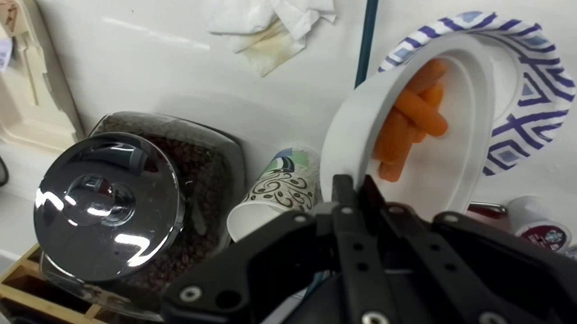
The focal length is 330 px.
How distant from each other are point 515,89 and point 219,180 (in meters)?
0.284

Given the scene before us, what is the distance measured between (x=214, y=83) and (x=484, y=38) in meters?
0.260

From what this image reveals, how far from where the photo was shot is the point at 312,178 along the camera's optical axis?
0.348m

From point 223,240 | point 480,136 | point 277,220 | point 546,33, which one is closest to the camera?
point 277,220

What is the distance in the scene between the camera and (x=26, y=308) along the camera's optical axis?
392 mm

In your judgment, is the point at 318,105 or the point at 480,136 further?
the point at 318,105

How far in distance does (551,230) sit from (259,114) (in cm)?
31.2

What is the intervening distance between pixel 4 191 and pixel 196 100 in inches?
19.98

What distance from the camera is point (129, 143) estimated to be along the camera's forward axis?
293 millimetres

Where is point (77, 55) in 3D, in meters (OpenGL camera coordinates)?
(-0.253, 0.129, -0.392)

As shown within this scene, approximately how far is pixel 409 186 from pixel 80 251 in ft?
0.884

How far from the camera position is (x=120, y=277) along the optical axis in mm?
269

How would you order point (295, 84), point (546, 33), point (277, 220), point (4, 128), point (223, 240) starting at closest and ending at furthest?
point (277, 220)
point (546, 33)
point (295, 84)
point (223, 240)
point (4, 128)

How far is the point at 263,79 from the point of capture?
1.133 feet

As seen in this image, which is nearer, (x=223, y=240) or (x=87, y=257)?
(x=87, y=257)

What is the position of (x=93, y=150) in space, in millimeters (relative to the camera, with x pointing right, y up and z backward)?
(-175, 12, -293)

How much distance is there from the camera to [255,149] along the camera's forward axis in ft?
1.330

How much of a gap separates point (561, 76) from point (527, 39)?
0.038 metres

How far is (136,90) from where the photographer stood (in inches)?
15.76

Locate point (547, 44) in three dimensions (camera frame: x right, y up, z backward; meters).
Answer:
(0.178, 0.083, -0.230)

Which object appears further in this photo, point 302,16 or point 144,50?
point 144,50

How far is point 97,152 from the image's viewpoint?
292 millimetres

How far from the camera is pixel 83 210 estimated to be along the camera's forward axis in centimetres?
27.8
